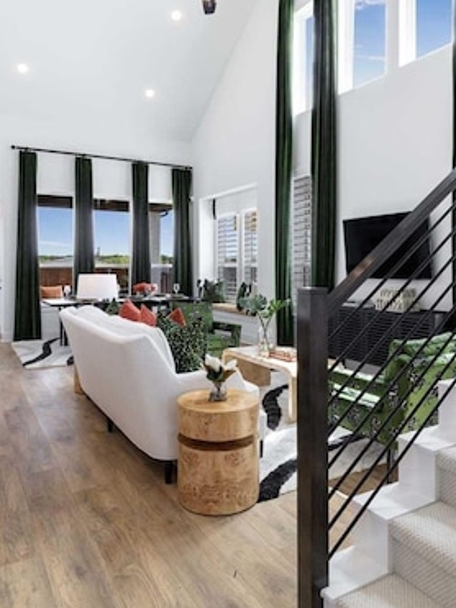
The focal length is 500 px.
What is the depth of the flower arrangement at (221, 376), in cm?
276.0
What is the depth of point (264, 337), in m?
4.674
